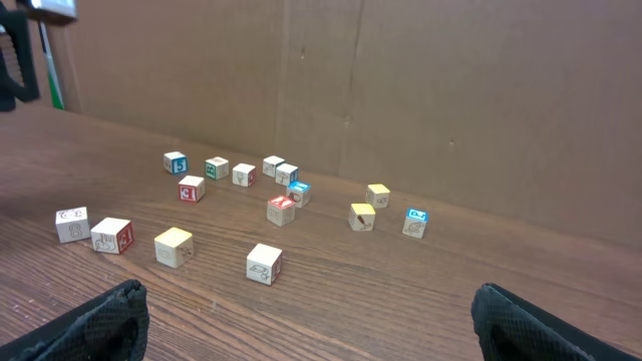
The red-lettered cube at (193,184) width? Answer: 37 mm
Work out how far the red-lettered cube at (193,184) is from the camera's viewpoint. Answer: 494 mm
